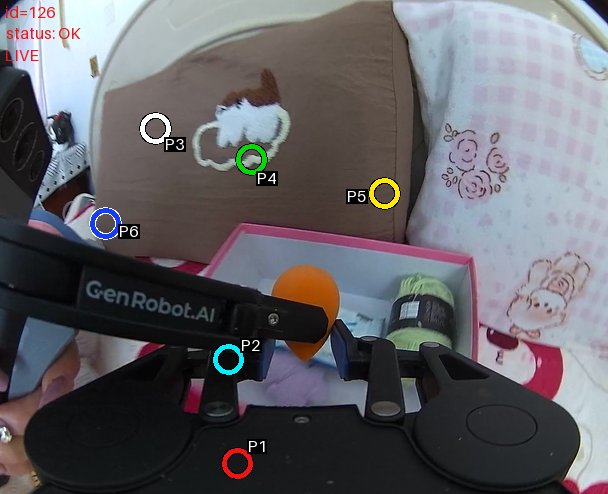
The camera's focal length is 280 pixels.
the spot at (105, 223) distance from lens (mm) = 458
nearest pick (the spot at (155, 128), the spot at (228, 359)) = spot at (228, 359)
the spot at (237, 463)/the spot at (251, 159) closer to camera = spot at (237, 463)
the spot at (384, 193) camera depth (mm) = 284
